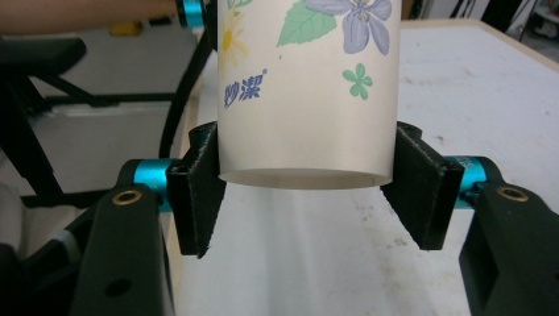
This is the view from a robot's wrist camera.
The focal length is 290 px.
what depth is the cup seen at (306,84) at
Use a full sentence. Looking through the camera, the cup seen at (306,84) is about 7.3 cm away.
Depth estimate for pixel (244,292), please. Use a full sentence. The distance from the camera to pixel (244,292) is 19.1 cm.
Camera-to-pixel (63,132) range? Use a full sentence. The range from the camera to pixel (63,132) is 138.3 cm.
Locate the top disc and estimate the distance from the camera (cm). I don't see any top disc in this image.
